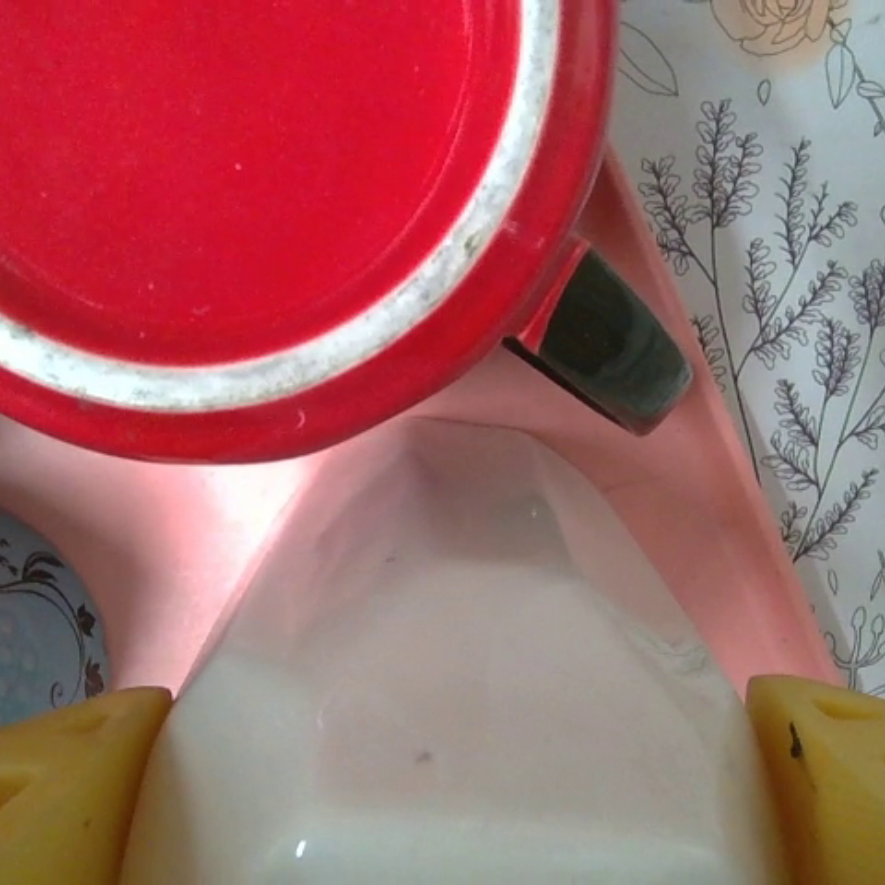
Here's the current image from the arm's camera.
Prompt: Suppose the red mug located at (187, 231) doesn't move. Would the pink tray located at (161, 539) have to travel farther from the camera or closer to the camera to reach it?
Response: Closer

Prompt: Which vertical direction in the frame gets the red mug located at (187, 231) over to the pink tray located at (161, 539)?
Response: Down

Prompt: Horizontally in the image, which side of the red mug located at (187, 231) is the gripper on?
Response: Right

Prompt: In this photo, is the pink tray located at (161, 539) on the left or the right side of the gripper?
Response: Left

